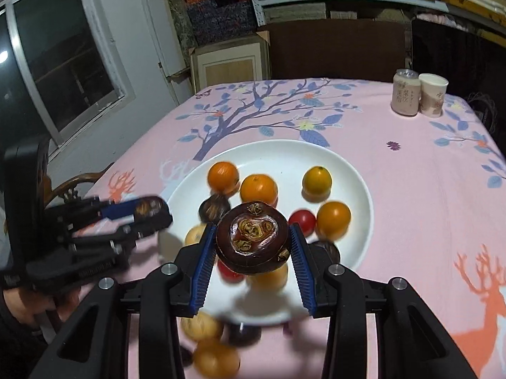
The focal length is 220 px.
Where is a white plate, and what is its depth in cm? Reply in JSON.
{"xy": [284, 159], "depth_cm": 32.7}
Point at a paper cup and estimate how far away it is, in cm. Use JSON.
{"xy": [432, 105], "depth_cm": 33.5}
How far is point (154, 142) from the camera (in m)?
0.492
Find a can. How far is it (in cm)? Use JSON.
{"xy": [407, 85], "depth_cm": 33.4}
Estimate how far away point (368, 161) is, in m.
0.310
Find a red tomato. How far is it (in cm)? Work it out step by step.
Location: (302, 217)
Opposite edges: (293, 212), (314, 229)
Size in the image = sqrt((314 - 293)^2 + (229 - 212)^2) = 27 px
True size: about 3.0 cm
Distance from the camera = focal length * true size / size in the image = 220 * 3.0 / 27 = 24.4 cm
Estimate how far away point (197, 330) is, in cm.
15.4
